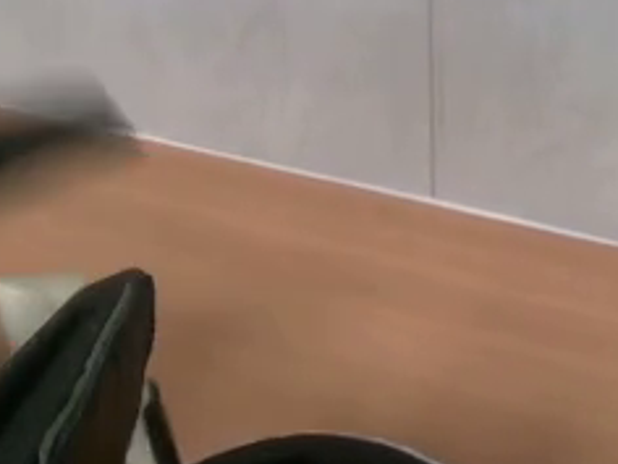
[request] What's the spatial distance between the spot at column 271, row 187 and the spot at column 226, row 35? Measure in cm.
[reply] It's about 14.2 centimeters.
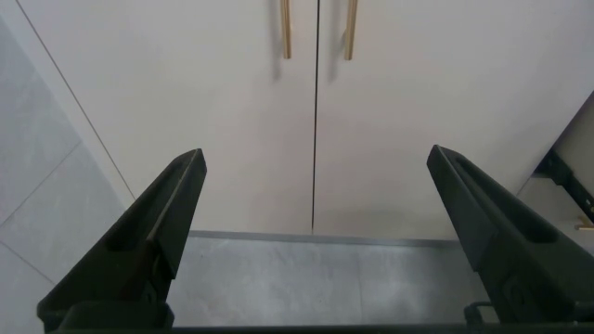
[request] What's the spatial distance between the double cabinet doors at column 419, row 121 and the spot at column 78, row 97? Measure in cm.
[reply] It's about 56.5 centimeters.
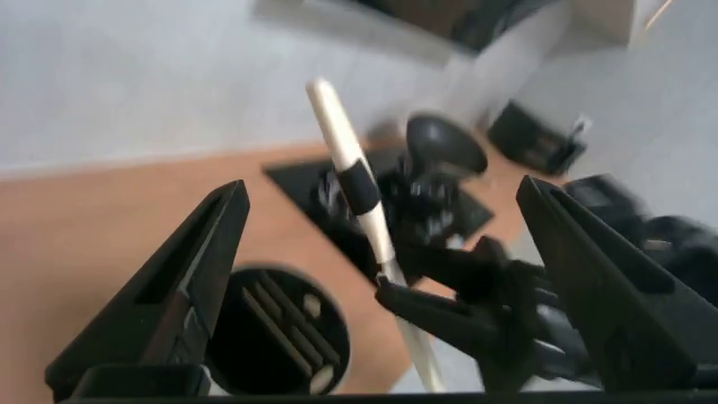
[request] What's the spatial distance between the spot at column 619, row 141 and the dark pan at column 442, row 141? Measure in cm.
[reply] It's about 95.7 centimeters.
